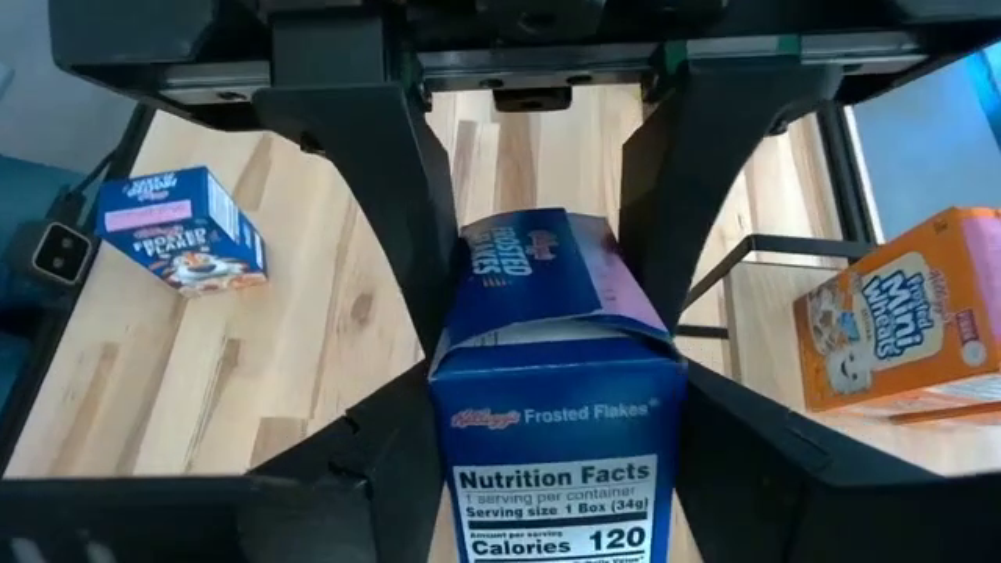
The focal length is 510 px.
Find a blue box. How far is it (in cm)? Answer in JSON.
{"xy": [557, 369], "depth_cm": 8.1}
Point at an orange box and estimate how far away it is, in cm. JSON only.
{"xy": [898, 322], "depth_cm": 23.8}
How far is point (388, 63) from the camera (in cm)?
9.5
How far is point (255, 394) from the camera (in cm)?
42.7
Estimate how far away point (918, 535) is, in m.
0.043
